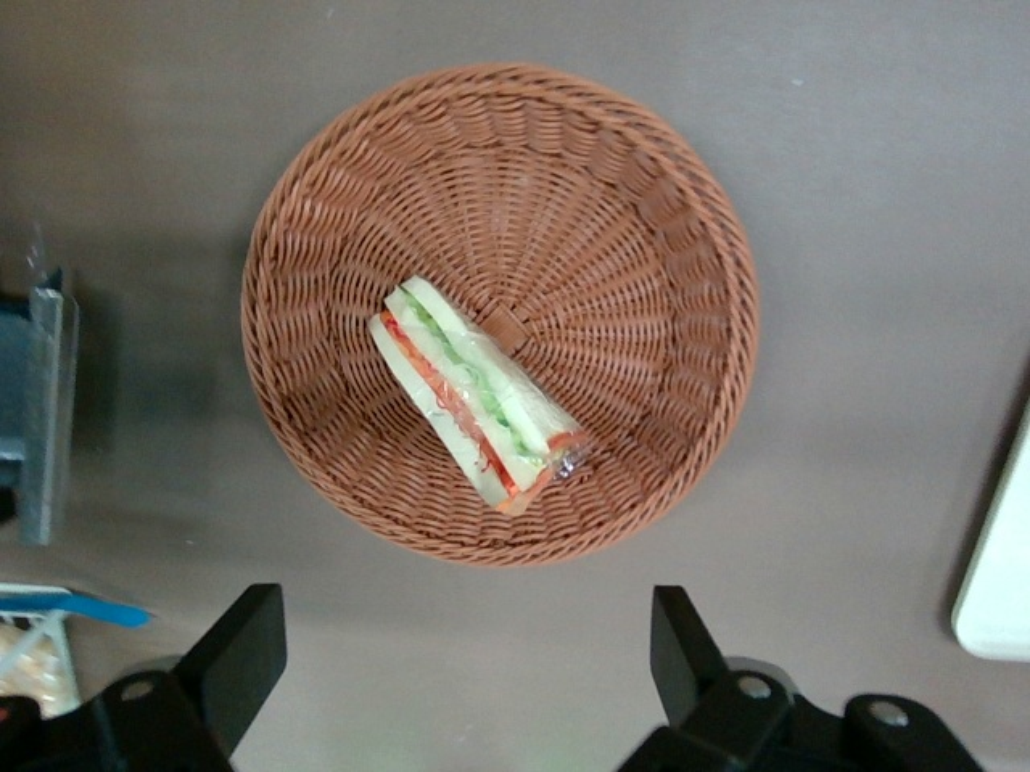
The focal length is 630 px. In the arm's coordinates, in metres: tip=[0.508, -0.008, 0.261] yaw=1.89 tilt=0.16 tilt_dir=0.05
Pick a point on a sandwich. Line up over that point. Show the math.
Sandwich: at (477, 394)
Spot straight below the gripper: (507, 393)
Offset right in the image ≈ -0.016 m
Offset up in the image ≈ -0.001 m
Image right, in the arm's axes = (cos(yaw), sin(yaw)) = (cos(1.89), sin(1.89)) = (-0.314, 0.949)
Image up, in the arm's axes = (-sin(yaw), cos(yaw)) = (-0.949, -0.314)
Move = offset right · image right + offset up · image up = -0.016 · (-0.314, 0.949) + (-0.001) · (-0.949, -0.314) = (0.006, -0.015) m
New position = tip + move = (0.508, -0.008) + (0.006, -0.015) = (0.514, -0.023) m
Distance to move = √(0.006² + (-0.015)²) = 0.016 m
Lined up before moving (within 0.02 m)? 0.016 < 0.02, so yes
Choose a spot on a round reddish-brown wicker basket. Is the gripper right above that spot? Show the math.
Round reddish-brown wicker basket: at (644, 209)
Spot straight below the gripper: (507, 393)
Offset right in the image ≈ 0.077 m
Offset up in the image ≈ 0.087 m
Image right, in the arm's axes = (cos(yaw), sin(yaw)) = (cos(1.89), sin(1.89)) = (-0.314, 0.949)
Image up, in the arm's axes = (-sin(yaw), cos(yaw)) = (-0.949, -0.314)
Move = offset right · image right + offset up · image up = 0.077 · (-0.314, 0.949) + 0.087 · (-0.949, -0.314) = (-0.107, 0.046) m
New position = tip + move = (0.508, -0.008) + (-0.107, 0.046) = (0.401, 0.038) m
Distance to move = √((-0.107)² + 0.046²) = 0.116 m
Lined up (within 0.02 m)? 0.116 ≥ 0.02, so no
